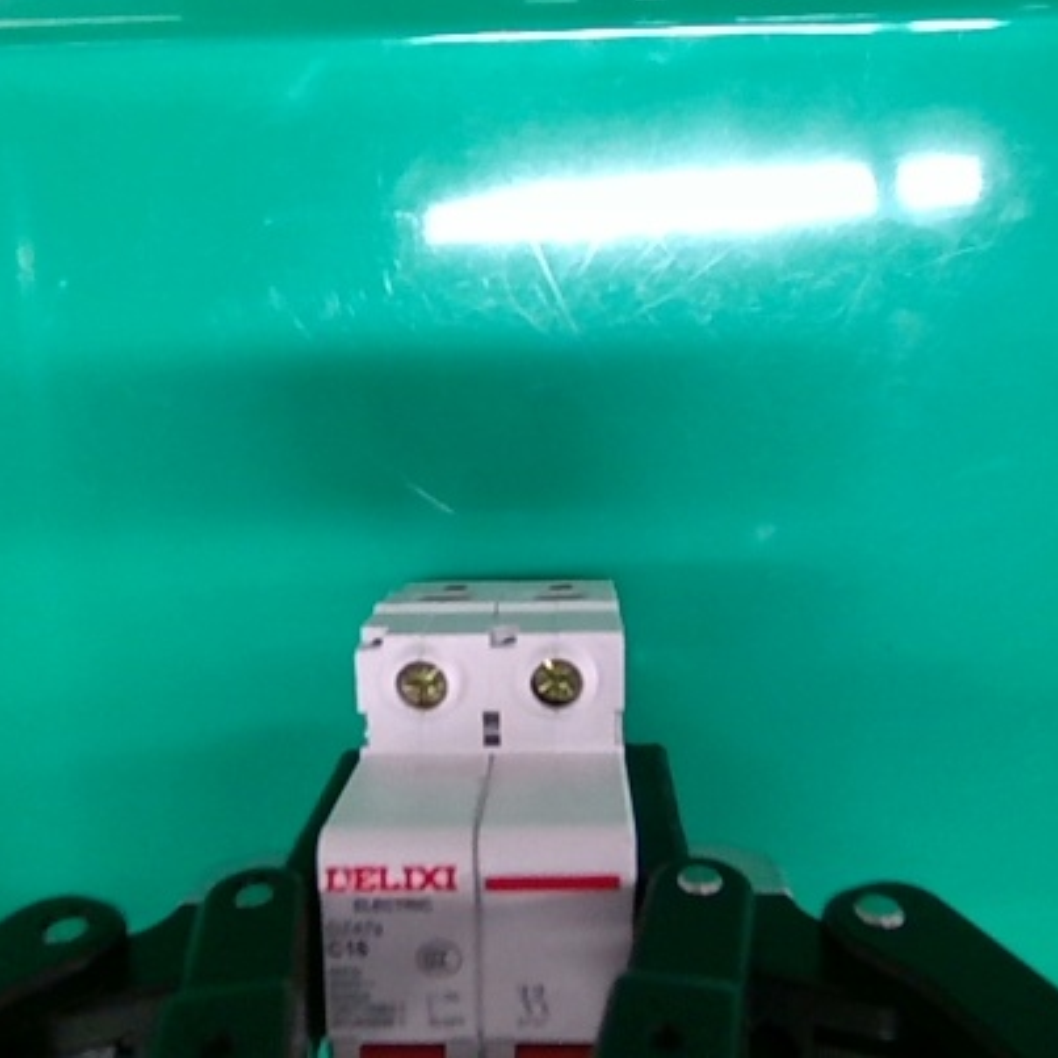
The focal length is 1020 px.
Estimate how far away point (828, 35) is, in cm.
16.6
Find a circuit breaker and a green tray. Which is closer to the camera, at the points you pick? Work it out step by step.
Circuit breaker: at (476, 849), depth ≈ 11.8 cm
Green tray: at (833, 224), depth ≈ 17.0 cm
Depths: 11.8 < 17.0
Answer: circuit breaker
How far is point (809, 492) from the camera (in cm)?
17.5
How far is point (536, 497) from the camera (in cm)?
17.7
